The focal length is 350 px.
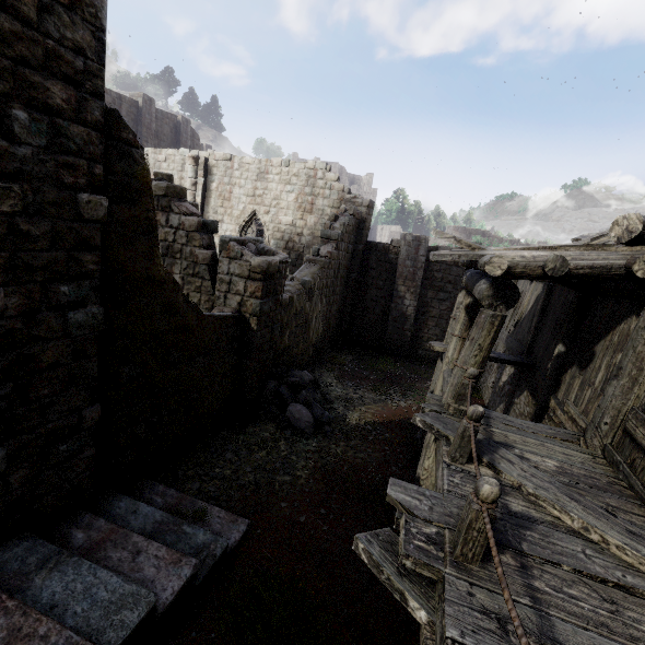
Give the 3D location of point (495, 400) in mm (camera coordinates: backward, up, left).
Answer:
(-12149, -2665, -5951)

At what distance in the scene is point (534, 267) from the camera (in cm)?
537

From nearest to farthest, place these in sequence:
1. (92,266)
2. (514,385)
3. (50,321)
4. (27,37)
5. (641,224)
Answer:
(27,37) → (50,321) → (92,266) → (641,224) → (514,385)

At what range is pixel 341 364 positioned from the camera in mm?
15441

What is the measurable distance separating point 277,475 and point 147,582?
11.6 feet

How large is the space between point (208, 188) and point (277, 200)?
4505 mm

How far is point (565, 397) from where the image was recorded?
22.9 ft

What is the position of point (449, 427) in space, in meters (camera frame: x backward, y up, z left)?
(-5.27, -1.56, -1.89)

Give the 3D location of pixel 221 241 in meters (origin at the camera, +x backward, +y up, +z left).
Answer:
(-8.78, 2.07, 2.56)

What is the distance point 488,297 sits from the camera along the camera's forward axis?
580 centimetres

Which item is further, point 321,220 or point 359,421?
point 321,220

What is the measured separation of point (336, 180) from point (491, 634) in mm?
17622

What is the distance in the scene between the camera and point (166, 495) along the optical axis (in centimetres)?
631

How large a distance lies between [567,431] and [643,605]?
3306 mm

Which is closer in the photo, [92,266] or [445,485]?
[445,485]

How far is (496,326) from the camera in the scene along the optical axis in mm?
5703

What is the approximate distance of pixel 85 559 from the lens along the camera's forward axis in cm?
415

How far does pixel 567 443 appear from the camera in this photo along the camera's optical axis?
18.0ft

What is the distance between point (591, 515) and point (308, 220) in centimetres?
1651

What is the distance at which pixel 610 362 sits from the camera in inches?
228

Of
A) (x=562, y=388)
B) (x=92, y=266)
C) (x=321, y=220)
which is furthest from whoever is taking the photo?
(x=321, y=220)

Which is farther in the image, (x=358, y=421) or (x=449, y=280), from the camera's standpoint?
(x=449, y=280)

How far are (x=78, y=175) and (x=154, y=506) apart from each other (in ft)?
17.3
